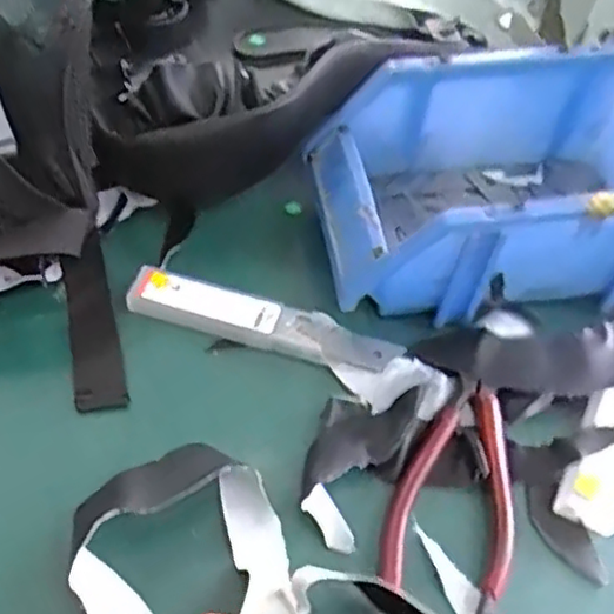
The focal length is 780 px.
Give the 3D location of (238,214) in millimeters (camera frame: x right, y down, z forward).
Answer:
(-42, -54, 473)

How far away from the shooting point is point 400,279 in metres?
0.395

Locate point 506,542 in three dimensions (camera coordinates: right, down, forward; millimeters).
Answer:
(85, 102, 346)

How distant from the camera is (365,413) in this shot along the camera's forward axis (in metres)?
0.382

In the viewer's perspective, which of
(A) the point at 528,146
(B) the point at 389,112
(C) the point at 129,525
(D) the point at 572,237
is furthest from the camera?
(A) the point at 528,146

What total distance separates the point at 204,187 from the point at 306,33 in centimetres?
12.2

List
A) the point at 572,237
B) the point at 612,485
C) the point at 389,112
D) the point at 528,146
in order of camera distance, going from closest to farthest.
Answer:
the point at 612,485 < the point at 572,237 < the point at 389,112 < the point at 528,146

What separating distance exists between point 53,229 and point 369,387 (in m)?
0.178

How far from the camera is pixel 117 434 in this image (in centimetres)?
36.4

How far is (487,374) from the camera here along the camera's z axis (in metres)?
0.399

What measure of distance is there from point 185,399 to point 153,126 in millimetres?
156

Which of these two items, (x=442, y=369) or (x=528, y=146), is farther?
(x=528, y=146)

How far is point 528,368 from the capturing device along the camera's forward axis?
15.87 inches

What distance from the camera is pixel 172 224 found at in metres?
0.468

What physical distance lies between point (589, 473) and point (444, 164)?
0.210 metres

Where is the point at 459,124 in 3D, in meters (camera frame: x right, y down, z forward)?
(0.082, -0.101, 0.479)

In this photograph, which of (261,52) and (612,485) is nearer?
(612,485)

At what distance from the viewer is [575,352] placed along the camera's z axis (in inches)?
16.08

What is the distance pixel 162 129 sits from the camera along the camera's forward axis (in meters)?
0.423

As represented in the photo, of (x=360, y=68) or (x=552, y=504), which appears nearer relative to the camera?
(x=552, y=504)

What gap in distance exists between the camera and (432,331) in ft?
1.383

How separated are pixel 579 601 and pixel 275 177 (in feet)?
0.898

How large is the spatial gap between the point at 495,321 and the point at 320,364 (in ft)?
0.298
